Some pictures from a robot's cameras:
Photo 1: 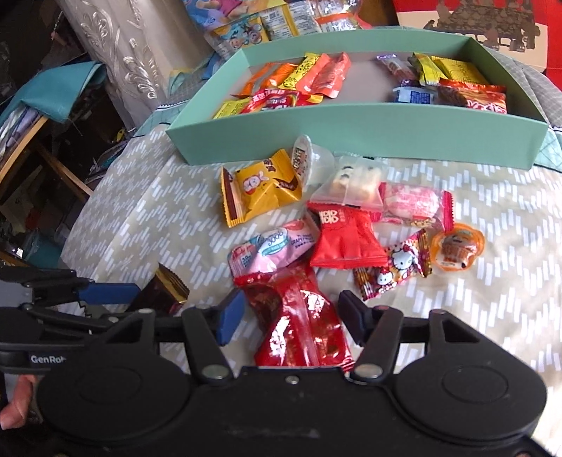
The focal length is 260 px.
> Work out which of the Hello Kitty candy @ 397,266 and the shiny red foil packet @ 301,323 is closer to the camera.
the shiny red foil packet
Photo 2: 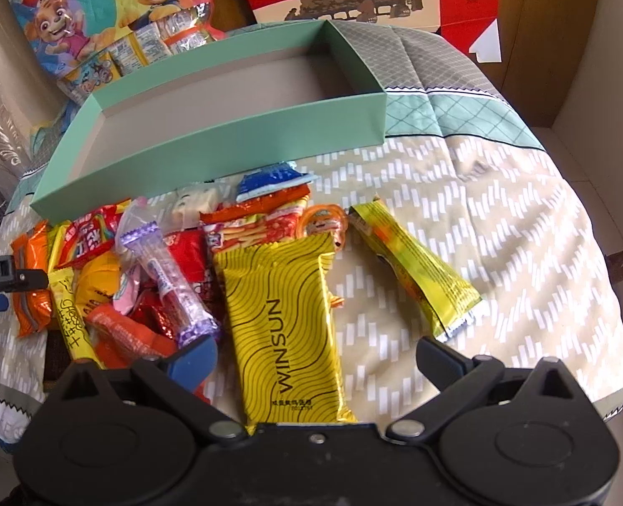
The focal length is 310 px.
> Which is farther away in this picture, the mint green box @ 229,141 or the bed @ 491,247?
the mint green box
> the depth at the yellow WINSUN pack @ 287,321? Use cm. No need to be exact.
16 centimetres
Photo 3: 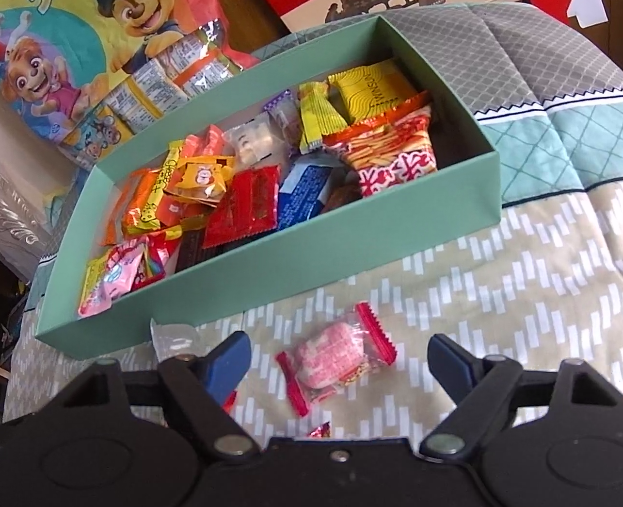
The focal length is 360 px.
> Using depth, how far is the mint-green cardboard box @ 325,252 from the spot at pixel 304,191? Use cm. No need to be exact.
7 centimetres
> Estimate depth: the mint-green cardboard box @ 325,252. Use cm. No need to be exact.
20 centimetres
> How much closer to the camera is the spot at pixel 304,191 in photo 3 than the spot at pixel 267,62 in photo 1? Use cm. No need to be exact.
12 centimetres
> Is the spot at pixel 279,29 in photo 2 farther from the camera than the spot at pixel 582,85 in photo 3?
yes
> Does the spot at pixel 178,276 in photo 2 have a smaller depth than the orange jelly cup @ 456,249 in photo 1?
no
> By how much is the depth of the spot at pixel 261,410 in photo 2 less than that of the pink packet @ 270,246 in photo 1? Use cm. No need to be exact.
3 centimetres
